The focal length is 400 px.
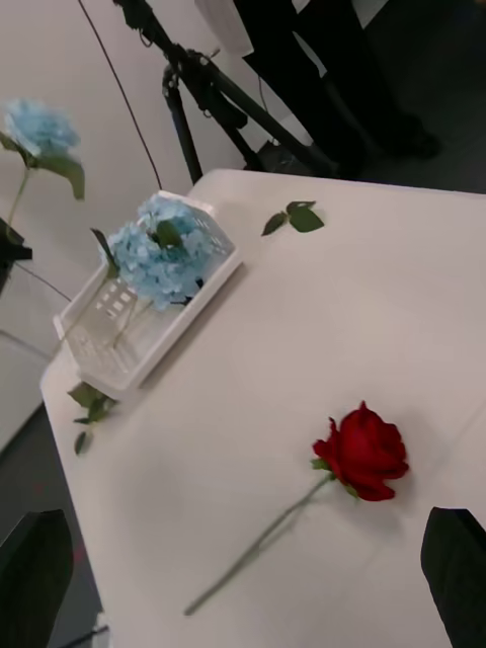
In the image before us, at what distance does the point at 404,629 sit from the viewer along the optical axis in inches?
12.74

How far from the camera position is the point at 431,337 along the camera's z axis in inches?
17.39

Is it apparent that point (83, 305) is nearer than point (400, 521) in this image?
No

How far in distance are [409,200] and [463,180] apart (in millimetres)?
1106

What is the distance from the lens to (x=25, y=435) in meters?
2.425

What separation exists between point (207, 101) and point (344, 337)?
2.767ft

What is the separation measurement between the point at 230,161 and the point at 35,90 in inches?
42.87

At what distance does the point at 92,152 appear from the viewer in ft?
6.363

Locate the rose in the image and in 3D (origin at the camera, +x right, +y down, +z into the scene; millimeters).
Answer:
(366, 455), at (116, 118, 361)

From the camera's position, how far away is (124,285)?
0.884 meters

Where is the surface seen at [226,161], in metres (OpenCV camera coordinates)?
(-0.070, -0.991, 2.399)

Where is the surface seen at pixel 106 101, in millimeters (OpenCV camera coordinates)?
(-623, -1065, 1876)

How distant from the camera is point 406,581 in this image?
1.113 feet

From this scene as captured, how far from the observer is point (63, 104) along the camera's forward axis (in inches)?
70.29

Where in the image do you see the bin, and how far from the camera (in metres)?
(100, 354), 0.799 metres

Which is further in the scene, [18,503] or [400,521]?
[18,503]

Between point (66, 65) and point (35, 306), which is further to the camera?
point (35, 306)

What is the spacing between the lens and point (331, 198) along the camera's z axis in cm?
68.1

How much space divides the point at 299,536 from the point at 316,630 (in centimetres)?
8.0
